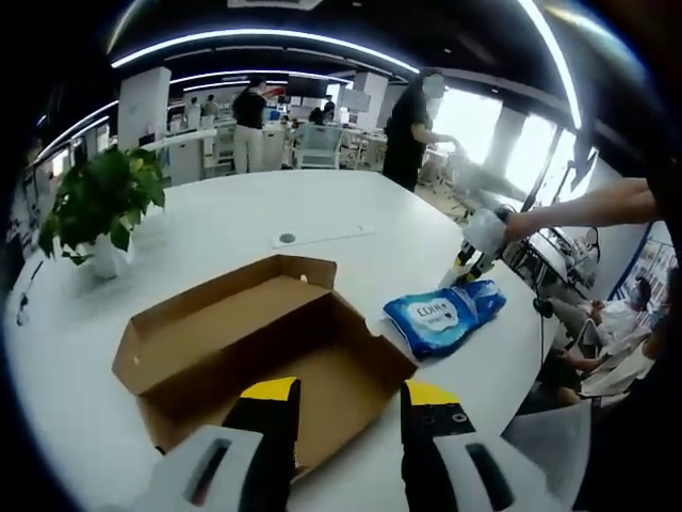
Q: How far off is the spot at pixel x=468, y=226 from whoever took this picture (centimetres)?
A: 37.4
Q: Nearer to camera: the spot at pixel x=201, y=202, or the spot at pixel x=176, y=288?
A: spot at pixel x=176, y=288
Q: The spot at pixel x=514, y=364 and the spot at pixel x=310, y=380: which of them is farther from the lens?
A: spot at pixel x=514, y=364
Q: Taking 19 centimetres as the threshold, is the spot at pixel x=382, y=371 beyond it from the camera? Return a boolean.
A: True
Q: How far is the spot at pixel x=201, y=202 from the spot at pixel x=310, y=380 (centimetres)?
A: 67.1
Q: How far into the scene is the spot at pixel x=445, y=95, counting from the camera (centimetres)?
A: 320.1
